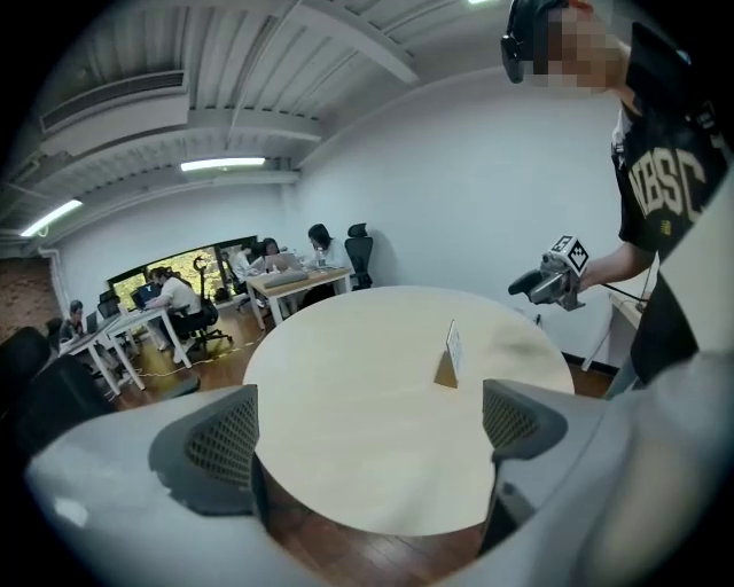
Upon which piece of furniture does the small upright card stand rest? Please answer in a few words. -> On the round table
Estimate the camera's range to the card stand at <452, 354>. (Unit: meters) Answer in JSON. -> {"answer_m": 0.31}
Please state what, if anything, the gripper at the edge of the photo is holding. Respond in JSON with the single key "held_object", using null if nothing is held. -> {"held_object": null}
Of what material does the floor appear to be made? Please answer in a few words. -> Reddish-brown wood
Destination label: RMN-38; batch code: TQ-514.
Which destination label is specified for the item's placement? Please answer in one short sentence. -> The specified destination label is RMN-38.
